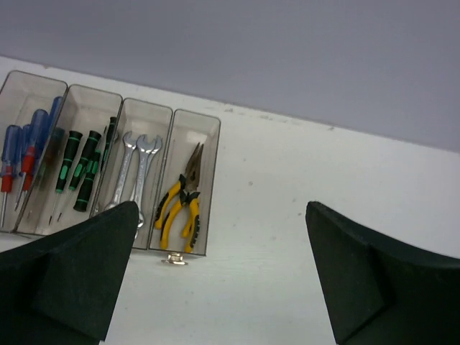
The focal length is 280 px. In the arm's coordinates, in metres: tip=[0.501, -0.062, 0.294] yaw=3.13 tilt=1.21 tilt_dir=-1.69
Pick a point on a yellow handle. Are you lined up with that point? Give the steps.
Yellow handle: at (177, 206)
Where the gripper would land if lowered vertically: (177, 246)
Error right in the image ~ -0.004 m
Error up in the image ~ 0.060 m
Image right, in the arm's axes = (cos(yaw), sin(yaw)) = (cos(3.13), sin(3.13)) = (-1.000, 0.012)
Image up, in the arm's axes = (-sin(yaw), cos(yaw)) = (-0.012, -1.000)
Move = error right * image right + error up * image up = -0.004 * (-1.000, 0.012) + 0.060 * (-0.012, -1.000) = (0.003, -0.060) m
Goal = tip + move = (0.501, -0.062) + (0.003, -0.060) = (0.504, -0.122) m
Distance to move = sqrt(0.003**2 + (-0.060)**2) = 0.060 m
Lined up (within 0.02 m)? 0.060 >= 0.02, so no
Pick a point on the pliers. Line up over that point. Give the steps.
Pliers: at (185, 187)
Where the gripper would land if lowered vertically: (177, 246)
Error right in the image ~ 0.008 m
Error up in the image ~ 0.093 m
Image right, in the arm's axes = (cos(yaw), sin(yaw)) = (cos(3.13), sin(3.13)) = (-1.000, 0.012)
Image up, in the arm's axes = (-sin(yaw), cos(yaw)) = (-0.012, -1.000)
Move = error right * image right + error up * image up = 0.008 * (-1.000, 0.012) + 0.093 * (-0.012, -1.000) = (-0.009, -0.093) m
Goal = tip + move = (0.501, -0.062) + (-0.009, -0.093) = (0.492, -0.155) m
Distance to move = sqrt((-0.009)**2 + (-0.093)**2) = 0.093 m
Lined up to begin with (within 0.02 m)? 0.093 >= 0.02, so no
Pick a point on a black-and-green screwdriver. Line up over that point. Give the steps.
Black-and-green screwdriver: at (74, 139)
Where the gripper would land if lowered vertically: (177, 246)
Error right in the image ~ -0.166 m
Error up in the image ~ 0.155 m
Image right, in the arm's axes = (cos(yaw), sin(yaw)) = (cos(3.13), sin(3.13)) = (-1.000, 0.012)
Image up, in the arm's axes = (-sin(yaw), cos(yaw)) = (-0.012, -1.000)
Move = error right * image right + error up * image up = -0.166 * (-1.000, 0.012) + 0.155 * (-0.012, -1.000) = (0.164, -0.157) m
Goal = tip + move = (0.501, -0.062) + (0.164, -0.157) = (0.665, -0.219) m
Distance to move = sqrt(0.164**2 + (-0.157)**2) = 0.227 m
Lined up to begin with (within 0.02 m)? 0.227 >= 0.02, so no
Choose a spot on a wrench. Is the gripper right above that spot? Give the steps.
Wrench: at (130, 143)
Where the gripper would land if lowered vertically: (177, 246)
Error right in the image ~ -0.086 m
Error up in the image ~ 0.165 m
Image right, in the arm's axes = (cos(yaw), sin(yaw)) = (cos(3.13), sin(3.13)) = (-1.000, 0.012)
Image up, in the arm's axes = (-sin(yaw), cos(yaw)) = (-0.012, -1.000)
Move = error right * image right + error up * image up = -0.086 * (-1.000, 0.012) + 0.165 * (-0.012, -1.000) = (0.084, -0.166) m
Goal = tip + move = (0.501, -0.062) + (0.084, -0.166) = (0.585, -0.228) m
Distance to move = sqrt(0.084**2 + (-0.166)**2) = 0.186 m
Lined up (within 0.02 m)? 0.186 >= 0.02, so no
